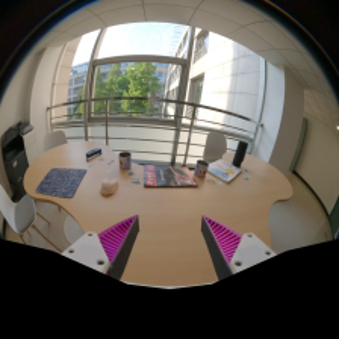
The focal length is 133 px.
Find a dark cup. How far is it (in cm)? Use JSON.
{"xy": [124, 159], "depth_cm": 69.5}
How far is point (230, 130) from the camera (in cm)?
212.5
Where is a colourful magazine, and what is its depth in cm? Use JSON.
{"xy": [170, 176], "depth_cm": 72.5}
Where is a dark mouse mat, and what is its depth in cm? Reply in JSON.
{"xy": [61, 182], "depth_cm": 52.0}
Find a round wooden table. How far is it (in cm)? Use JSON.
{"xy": [167, 212], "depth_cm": 50.2}
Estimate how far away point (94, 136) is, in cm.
194.5
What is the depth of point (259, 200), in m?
0.624
